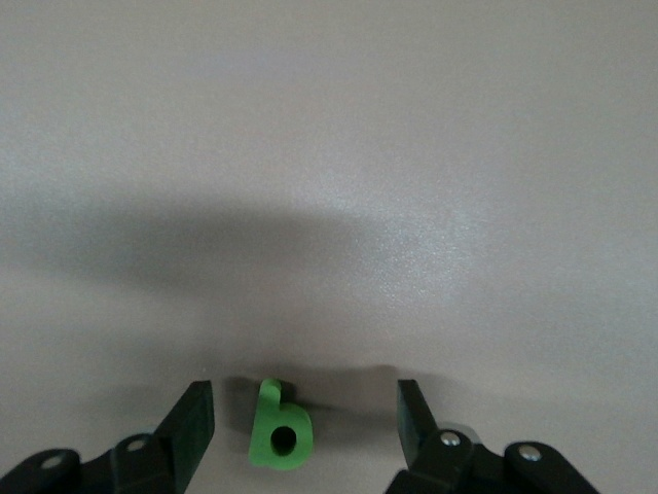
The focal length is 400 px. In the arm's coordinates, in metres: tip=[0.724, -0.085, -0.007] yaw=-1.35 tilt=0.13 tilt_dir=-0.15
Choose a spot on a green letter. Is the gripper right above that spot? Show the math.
Green letter: pixel (280, 437)
Where the gripper would land: (305, 393)
Error right in the image ≈ -0.010 m
Error up in the image ≈ -0.015 m
Image right, in the arm's axes = (cos(yaw), sin(yaw)) = (cos(-1.35), sin(-1.35)) = (0.219, -0.976)
Image up, in the arm's axes = (-sin(yaw), cos(yaw)) = (0.976, 0.219)
Move = error right · image right + error up · image up = -0.010 · (0.219, -0.976) + (-0.015) · (0.976, 0.219) = (-0.017, 0.006) m
New position = tip + move = (0.724, -0.085) + (-0.017, 0.006) = (0.707, -0.079) m
Distance to move = √((-0.017)² + 0.006²) = 0.018 m
Lined up (within 0.02 m)? 0.018 < 0.02, so yes
